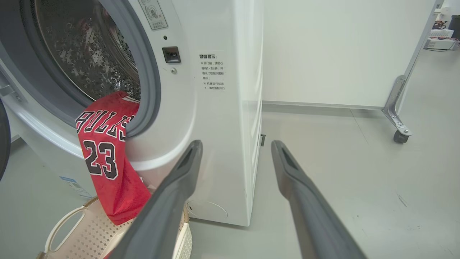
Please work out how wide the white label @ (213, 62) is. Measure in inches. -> 1.4
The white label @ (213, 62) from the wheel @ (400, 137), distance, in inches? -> 33.9
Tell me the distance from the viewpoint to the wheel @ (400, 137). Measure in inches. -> 27.2
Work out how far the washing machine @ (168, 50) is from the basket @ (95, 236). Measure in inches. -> 19.8
